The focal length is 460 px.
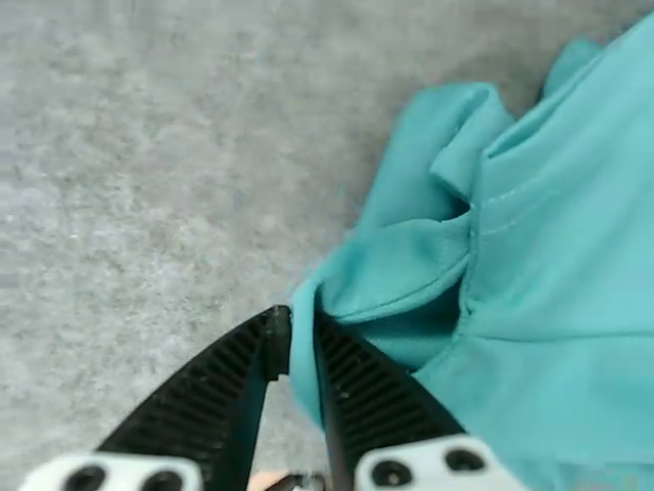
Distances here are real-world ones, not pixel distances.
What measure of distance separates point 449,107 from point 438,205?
0.03 meters

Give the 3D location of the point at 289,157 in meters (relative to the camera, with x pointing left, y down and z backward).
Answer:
(0.008, -0.025, -0.141)

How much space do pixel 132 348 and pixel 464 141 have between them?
138 mm

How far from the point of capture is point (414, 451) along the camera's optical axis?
76 millimetres

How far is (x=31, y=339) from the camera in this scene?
0.17 metres

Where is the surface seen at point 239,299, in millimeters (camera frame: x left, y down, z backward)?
(27, 21, -166)

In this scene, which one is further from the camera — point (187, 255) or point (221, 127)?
point (187, 255)

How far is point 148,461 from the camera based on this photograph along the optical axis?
0.248 feet

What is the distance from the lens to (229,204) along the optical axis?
14.8cm

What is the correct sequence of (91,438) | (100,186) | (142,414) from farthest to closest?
(91,438) > (100,186) > (142,414)

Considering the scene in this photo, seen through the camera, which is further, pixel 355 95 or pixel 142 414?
pixel 355 95

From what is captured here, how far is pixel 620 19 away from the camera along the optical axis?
0.406 ft

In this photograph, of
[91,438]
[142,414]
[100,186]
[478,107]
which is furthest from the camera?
[91,438]

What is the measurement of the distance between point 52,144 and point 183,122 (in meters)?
0.04

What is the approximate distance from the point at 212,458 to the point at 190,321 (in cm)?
9.7

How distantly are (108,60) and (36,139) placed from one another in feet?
0.11

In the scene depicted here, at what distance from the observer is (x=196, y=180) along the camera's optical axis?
144 millimetres

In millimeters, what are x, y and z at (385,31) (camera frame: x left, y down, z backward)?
(-18, -56, -124)

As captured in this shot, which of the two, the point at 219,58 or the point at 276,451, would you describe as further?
the point at 276,451

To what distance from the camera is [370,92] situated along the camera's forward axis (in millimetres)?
132

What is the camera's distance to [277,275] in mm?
162

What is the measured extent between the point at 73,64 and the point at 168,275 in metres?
0.07

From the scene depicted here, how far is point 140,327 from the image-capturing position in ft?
0.56
